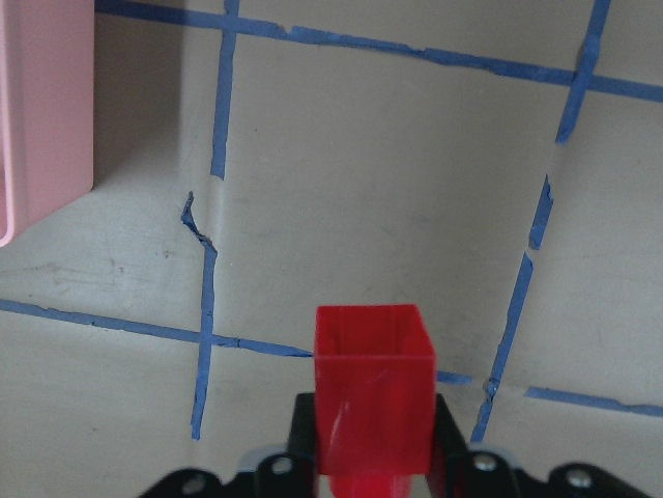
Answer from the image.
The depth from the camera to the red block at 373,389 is 124 mm.
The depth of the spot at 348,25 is 315 mm.
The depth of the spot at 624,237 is 348 mm.
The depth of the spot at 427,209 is 350 mm.
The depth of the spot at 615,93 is 319 mm.
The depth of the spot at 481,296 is 369 mm.
